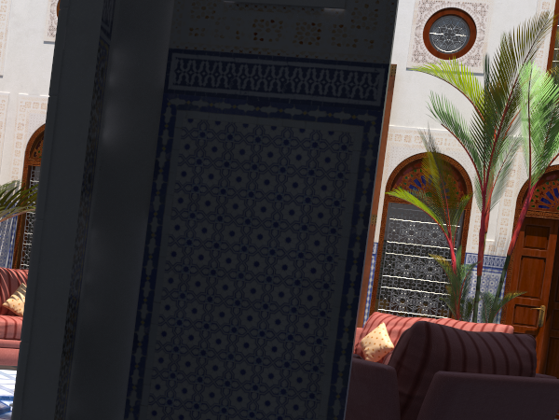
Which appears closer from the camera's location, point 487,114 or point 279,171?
point 279,171

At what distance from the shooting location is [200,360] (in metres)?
1.72

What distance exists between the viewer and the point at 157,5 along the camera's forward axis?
1.83 m

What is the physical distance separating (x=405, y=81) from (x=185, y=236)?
492cm

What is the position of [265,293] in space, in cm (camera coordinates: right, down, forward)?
(-3, 18, 172)

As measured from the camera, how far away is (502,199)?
20.5 feet

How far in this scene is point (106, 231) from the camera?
179 cm

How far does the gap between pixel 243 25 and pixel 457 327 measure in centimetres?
347

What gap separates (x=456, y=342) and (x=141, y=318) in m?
1.02

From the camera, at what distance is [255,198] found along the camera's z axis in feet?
5.73

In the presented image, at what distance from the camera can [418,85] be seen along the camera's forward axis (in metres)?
6.42

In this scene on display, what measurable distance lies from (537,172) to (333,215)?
13.0 feet

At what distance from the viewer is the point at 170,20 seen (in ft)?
6.00

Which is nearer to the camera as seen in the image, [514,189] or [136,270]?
[136,270]

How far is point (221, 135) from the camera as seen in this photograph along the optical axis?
177 cm

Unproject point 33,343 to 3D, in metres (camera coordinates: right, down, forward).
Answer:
(-0.46, 0.25, 1.47)

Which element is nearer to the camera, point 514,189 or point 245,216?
point 245,216

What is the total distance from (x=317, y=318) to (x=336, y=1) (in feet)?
2.16

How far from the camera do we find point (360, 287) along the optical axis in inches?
66.9

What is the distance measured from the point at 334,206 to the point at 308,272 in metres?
0.15

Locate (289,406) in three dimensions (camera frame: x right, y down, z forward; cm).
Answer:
(2, 41, 169)

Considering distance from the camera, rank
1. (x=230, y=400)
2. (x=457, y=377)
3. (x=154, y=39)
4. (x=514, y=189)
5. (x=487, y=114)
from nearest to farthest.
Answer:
(x=230, y=400) < (x=154, y=39) < (x=457, y=377) < (x=487, y=114) < (x=514, y=189)

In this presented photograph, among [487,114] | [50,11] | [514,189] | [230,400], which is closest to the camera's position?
[230,400]
